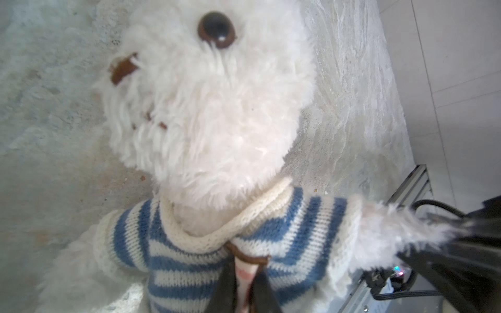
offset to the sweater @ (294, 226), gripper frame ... right by 2.6 centimetres / up by 2.7 centimetres / forward by 0.0 centimetres
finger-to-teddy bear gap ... 8.6 centimetres
